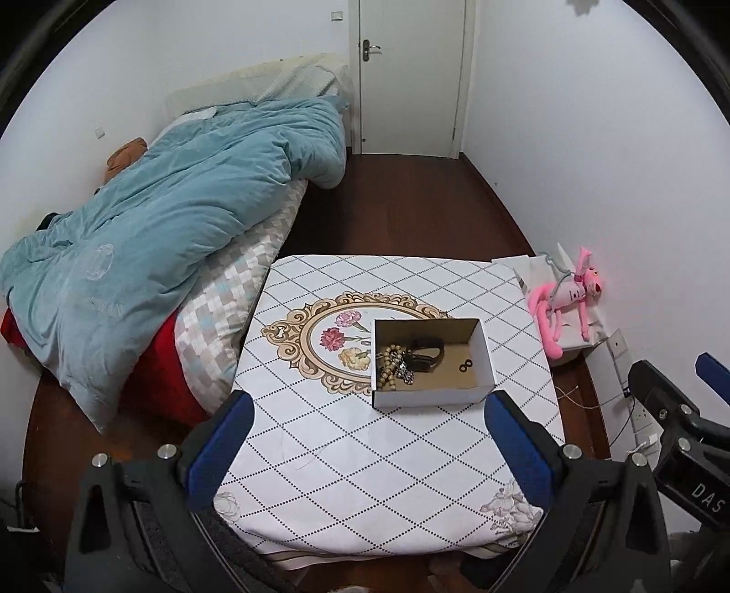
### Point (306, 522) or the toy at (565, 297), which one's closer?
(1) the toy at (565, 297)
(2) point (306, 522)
(2)

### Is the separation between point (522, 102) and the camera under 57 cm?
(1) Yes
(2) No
(2)

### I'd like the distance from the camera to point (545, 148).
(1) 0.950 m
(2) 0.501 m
(1)

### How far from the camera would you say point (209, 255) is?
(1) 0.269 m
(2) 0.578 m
(2)

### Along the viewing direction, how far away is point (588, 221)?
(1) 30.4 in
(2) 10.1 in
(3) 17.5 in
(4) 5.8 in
(1)

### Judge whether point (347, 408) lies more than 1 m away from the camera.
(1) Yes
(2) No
(2)

